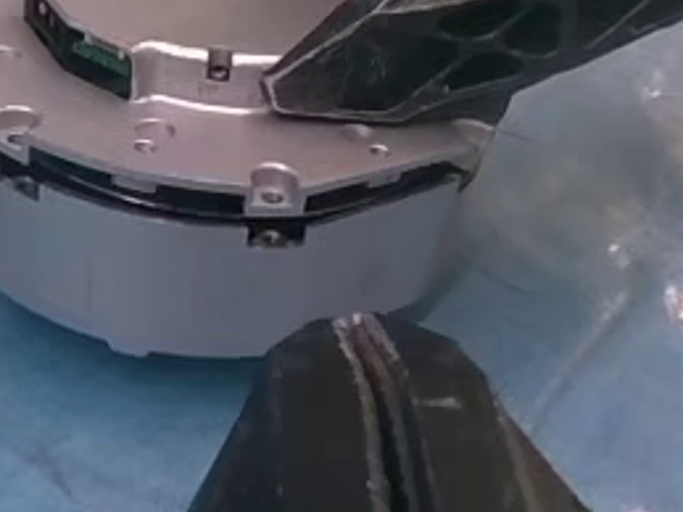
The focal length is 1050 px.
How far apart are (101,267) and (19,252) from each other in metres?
0.012

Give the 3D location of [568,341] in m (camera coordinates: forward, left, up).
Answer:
(0.180, -0.038, -0.015)

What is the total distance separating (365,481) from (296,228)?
0.221ft

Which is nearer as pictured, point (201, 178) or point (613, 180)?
point (201, 178)

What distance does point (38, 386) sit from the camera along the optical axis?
5.83 inches

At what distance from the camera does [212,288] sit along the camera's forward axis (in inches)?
5.38

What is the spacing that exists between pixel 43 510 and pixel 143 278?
0.033 meters

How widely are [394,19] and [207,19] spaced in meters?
0.029

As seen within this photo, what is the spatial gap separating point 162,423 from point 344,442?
0.079 m

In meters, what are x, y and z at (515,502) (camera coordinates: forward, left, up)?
(0.068, -0.011, -0.016)

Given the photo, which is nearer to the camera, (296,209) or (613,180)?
(296,209)

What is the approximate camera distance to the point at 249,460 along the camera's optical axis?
7.4 centimetres

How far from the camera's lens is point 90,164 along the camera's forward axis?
126 mm

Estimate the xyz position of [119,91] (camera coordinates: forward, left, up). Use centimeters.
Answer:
(13.7, 3.0, 2.2)

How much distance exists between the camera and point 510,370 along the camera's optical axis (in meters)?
0.171

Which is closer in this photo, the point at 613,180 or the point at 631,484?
the point at 631,484

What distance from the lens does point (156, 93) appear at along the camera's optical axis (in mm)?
138

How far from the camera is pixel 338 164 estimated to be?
0.132 m

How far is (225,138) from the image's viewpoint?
13.3 centimetres

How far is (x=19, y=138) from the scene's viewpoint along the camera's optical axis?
128 millimetres

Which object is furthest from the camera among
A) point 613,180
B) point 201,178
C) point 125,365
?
point 613,180

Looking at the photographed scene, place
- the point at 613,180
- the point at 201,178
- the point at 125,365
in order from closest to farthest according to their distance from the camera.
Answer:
the point at 201,178 < the point at 125,365 < the point at 613,180

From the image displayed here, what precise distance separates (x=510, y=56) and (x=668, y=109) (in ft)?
0.414
